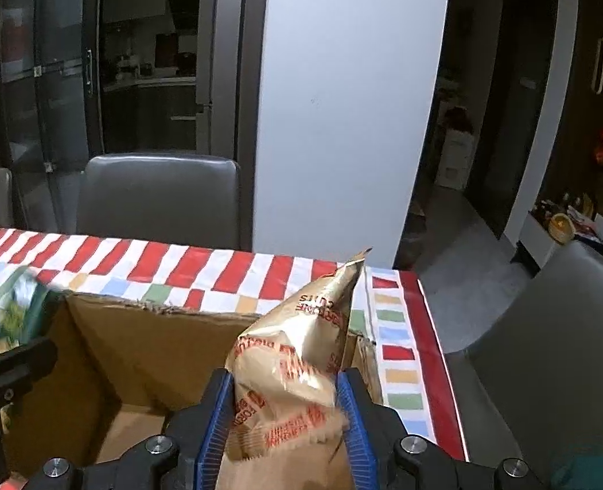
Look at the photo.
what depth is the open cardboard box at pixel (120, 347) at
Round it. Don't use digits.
Twenty-five centimetres.
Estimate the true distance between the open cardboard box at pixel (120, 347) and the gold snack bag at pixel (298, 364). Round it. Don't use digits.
Twenty-one centimetres.
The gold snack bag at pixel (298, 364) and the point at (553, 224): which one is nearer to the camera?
The gold snack bag at pixel (298, 364).
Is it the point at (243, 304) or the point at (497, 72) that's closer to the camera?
The point at (243, 304).
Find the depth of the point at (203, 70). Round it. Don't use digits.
One hundred thirty-five centimetres.
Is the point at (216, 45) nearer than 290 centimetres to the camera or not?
Yes.
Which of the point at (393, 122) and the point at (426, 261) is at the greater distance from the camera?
The point at (426, 261).
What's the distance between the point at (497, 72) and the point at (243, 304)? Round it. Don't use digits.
Three hundred thirty centimetres.
